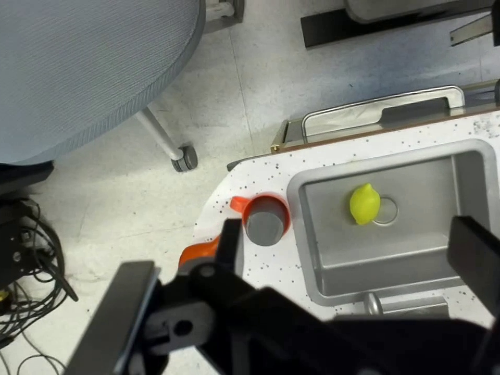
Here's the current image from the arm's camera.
What does the lemon at (365,199) measure across? Roughly is fine. Looks like 44 mm.
